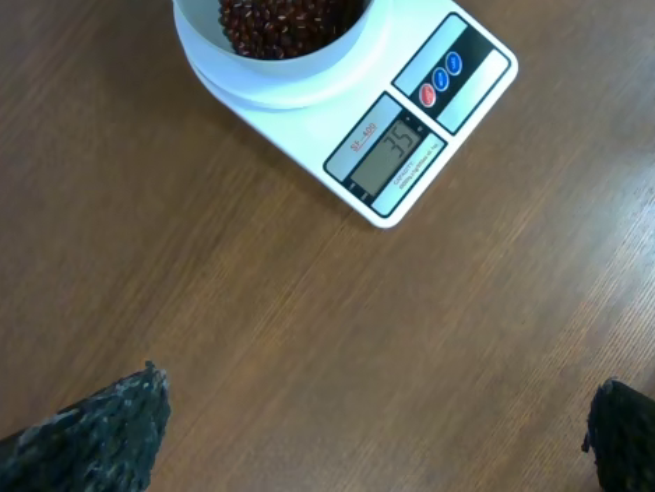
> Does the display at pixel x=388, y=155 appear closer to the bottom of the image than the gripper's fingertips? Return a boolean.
False
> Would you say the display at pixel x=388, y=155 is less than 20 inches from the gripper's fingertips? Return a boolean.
True
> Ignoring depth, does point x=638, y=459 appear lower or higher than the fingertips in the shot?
Lower
